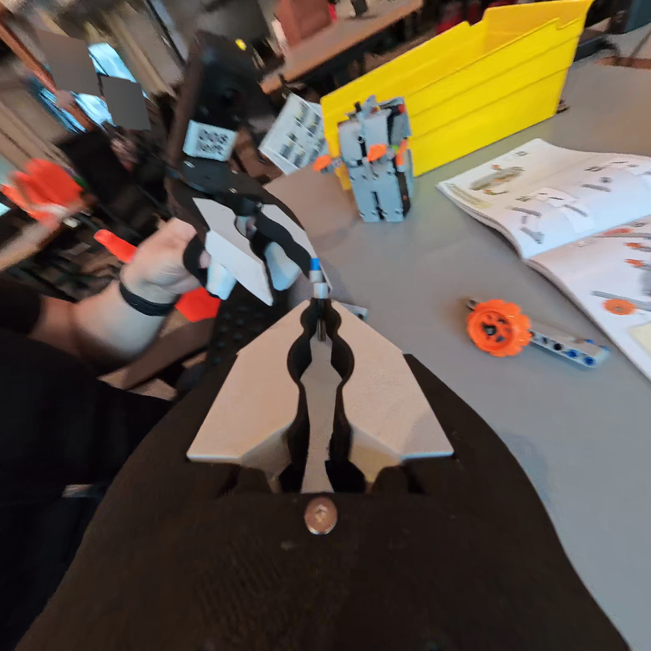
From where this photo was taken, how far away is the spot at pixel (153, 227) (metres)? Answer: 2.22 m
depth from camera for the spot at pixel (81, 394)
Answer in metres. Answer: 0.27 m
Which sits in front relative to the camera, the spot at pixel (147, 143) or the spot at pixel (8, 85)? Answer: The spot at pixel (147, 143)
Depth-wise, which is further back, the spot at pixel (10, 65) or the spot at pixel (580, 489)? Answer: The spot at pixel (10, 65)
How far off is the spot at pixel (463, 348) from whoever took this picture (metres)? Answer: 0.21 m
